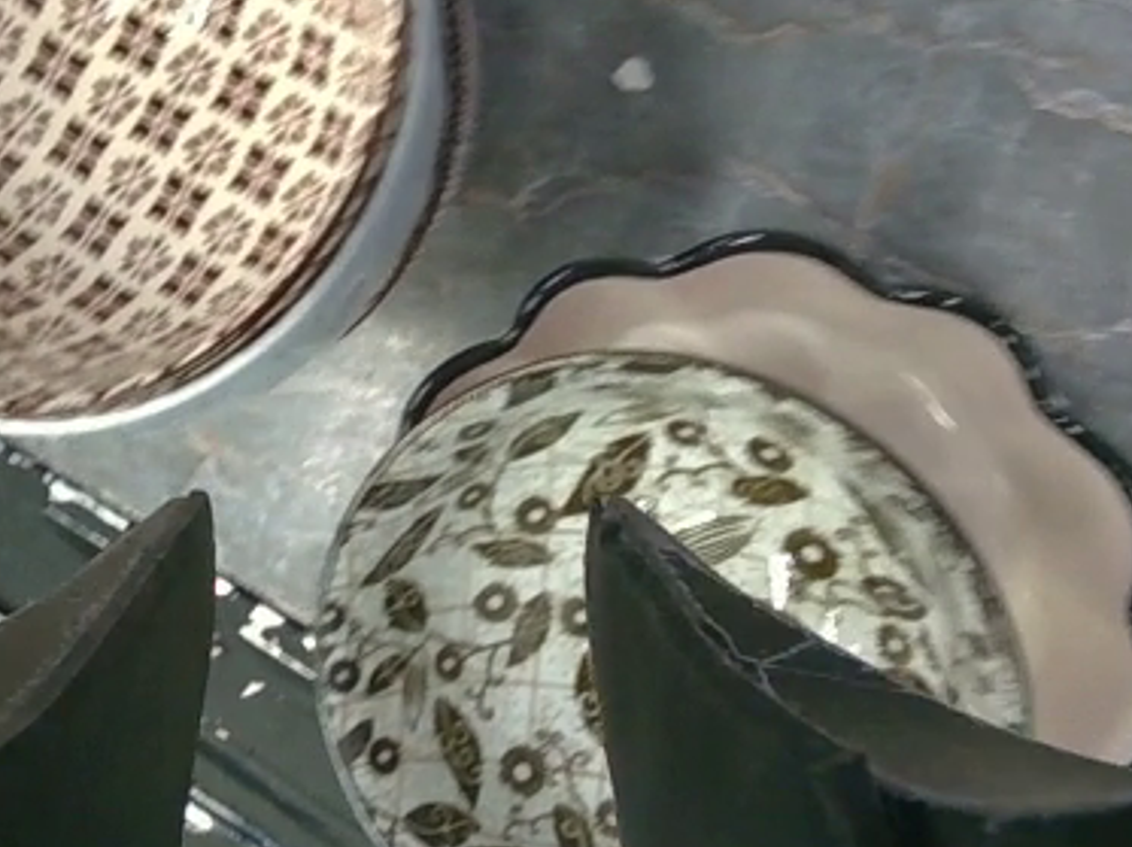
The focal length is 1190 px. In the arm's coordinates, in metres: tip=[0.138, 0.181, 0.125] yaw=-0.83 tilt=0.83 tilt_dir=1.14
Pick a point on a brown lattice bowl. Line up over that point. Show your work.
Brown lattice bowl: at (104, 104)
Going straight down, the gripper lands at: (562, 439)
Gap right in the image ≈ -0.089 m
Gap up in the image ≈ 0.063 m
Image right, in the arm's axes = (cos(yaw), sin(yaw)) = (cos(-0.83), sin(-0.83)) = (0.675, -0.738)
Image up, in the arm's axes = (-sin(yaw), cos(yaw)) = (0.738, 0.675)
Move = gap right × image right + gap up × image up = -0.089 × (0.675, -0.738) + 0.063 × (0.738, 0.675) = (-0.014, 0.108) m
Target = tip + move = (0.138, 0.181) + (-0.014, 0.108) = (0.124, 0.289) m
Length of the move = √((-0.014)² + 0.108²) = 0.109 m
Lined up before moving (within 0.02 m)? 0.109 ≥ 0.02, so no
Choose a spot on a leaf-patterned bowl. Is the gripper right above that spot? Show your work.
Leaf-patterned bowl: at (456, 687)
Going straight down, the gripper lands at: (562, 439)
Gap right in the image ≈ -0.022 m
Gap up in the image ≈ -0.053 m
Image right, in the arm's axes = (cos(yaw), sin(yaw)) = (cos(-0.83), sin(-0.83)) = (0.675, -0.738)
Image up, in the arm's axes = (-sin(yaw), cos(yaw)) = (0.738, 0.675)
Move = gap right × image right + gap up × image up = -0.022 × (0.675, -0.738) + (-0.053) × (0.738, 0.675) = (-0.054, -0.020) m
Target = tip + move = (0.138, 0.181) + (-0.054, -0.020) = (0.084, 0.161) m
Length of the move = √((-0.054)² + (-0.020)²) = 0.058 m
Lined up (within 0.02 m)? 0.058 ≥ 0.02, so no
